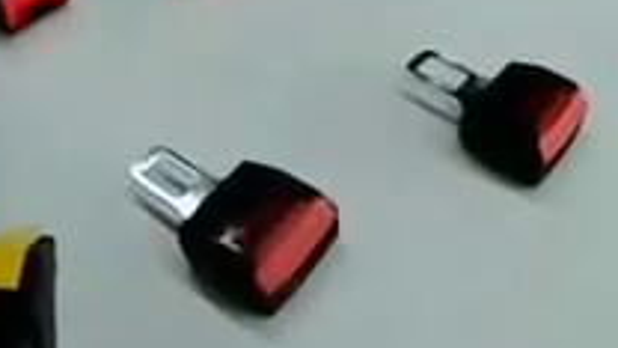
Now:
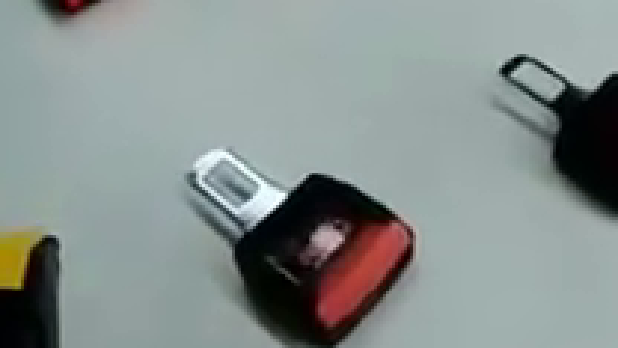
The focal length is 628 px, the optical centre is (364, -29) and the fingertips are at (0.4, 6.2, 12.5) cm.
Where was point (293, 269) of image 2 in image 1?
[232, 243]
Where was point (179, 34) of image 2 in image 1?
[111, 49]
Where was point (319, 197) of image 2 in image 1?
[251, 181]
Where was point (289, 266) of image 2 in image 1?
[228, 241]
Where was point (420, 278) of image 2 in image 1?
[346, 250]
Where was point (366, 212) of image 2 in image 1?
[295, 191]
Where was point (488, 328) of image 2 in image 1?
[411, 292]
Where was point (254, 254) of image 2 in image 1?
[196, 236]
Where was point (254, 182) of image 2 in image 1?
[191, 176]
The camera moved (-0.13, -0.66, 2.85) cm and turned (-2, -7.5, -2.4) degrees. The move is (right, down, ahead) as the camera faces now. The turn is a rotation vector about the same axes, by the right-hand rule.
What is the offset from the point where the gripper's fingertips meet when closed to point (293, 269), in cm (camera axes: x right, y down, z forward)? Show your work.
Match in image 1: (232, 243)
Lens distortion: noticeable, but triangulation still works here
With the camera's turn undone = (232, 243) rotated by (2, 7.5, 2.4) degrees = (307, 208)
Shift in y = 208 - 269 = -61 px
Pixels from centre = 208 - (-29) = 237 px
Depth = (focal length × move down - pixels from centre × move ahead) / shift = (628 × (-0.66) - 237 × 2.85) / (-61) = (-414.48 - 675.45) / (-61) = -1089.93 / (-61) = 17.9 cm
Right of the camera ≈ -2.2 cm
Down from the camera ≈ 9.3 cm
Offset = (right, down, depth) - fingertips = (-2.2, 9.3, 17.9) - (0.4, 6.2, 12.5) = (-2.6, 3.1, 5.4) cm
Would the fingertips close on that exact spot? no
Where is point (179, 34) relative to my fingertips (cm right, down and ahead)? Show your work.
Match in image 1: (111, 49)
Lens distortion: too large to triangulate
Estimated depth ≈ 31.2 cm
Right of the camera ≈ -9.5 cm
Down from the camera ≈ 3.2 cm
Offset = (right, down, depth) - fingertips = (-9.5, 3.2, 31.2) - (0.4, 6.2, 12.5) = (-9.9, -3.0, 18.7) cm
Would the fingertips close on that exact spot? no
